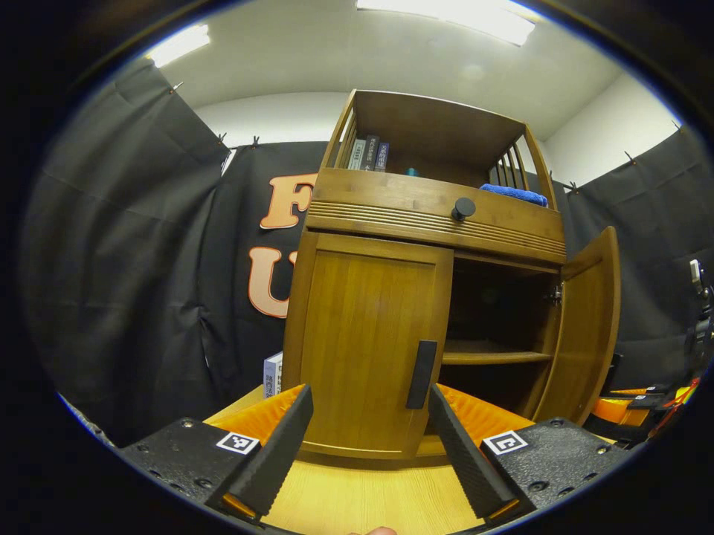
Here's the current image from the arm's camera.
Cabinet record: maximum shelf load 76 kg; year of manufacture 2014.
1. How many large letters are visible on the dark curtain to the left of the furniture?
Two large letters are visible.
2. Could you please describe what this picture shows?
The picture shows a wide-angle view of a wooden cabinet standing before dark curtains, with books and a blue cloth on its top shelf and the two jaws of a gripper in the foreground.
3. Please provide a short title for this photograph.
Wooden cabinet with one door open
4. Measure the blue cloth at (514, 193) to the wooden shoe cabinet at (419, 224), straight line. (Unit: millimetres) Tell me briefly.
261 mm or so.
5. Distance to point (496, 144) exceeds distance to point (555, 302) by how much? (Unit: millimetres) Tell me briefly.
Approximately 259 mm.
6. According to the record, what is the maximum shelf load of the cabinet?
76 kg
